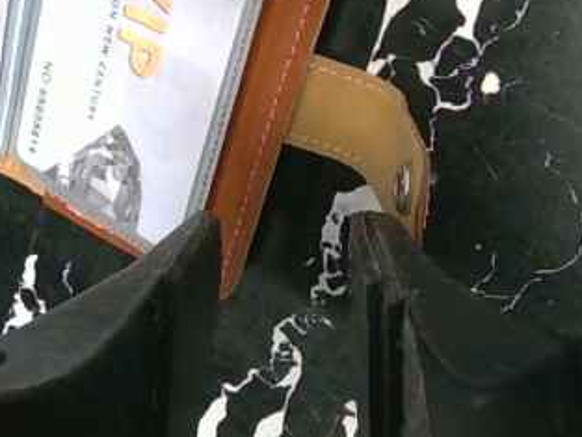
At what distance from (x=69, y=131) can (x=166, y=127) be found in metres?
0.028

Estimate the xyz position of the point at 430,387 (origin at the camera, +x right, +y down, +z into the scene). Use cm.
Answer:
(1.3, 1.5, 6.8)

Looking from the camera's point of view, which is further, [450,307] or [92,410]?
[450,307]

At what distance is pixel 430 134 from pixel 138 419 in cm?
9.8

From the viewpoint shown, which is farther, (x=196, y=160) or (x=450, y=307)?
(x=196, y=160)

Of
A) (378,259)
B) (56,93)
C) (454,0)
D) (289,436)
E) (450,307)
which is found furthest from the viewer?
(289,436)

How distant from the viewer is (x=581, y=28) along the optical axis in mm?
141

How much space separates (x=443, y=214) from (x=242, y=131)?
49mm

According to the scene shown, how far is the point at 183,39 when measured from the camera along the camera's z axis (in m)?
0.155

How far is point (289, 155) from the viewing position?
17.3cm

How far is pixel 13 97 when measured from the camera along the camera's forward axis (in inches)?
7.17

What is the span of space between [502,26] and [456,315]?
0.080 m

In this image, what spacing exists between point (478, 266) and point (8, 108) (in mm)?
121

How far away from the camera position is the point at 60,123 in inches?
6.98

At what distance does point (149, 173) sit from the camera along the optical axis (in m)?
0.169

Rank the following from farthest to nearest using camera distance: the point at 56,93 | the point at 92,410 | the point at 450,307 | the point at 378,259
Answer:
the point at 56,93, the point at 378,259, the point at 450,307, the point at 92,410

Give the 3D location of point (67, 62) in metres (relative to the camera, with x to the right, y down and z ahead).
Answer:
(-0.052, -0.037, 0.171)

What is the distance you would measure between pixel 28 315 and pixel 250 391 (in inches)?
2.74

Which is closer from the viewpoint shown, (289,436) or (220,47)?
(220,47)

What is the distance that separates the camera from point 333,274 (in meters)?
0.180

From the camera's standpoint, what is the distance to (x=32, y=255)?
0.689 feet

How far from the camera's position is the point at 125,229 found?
0.176m

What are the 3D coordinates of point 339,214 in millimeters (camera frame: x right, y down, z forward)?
(11, -1, 174)
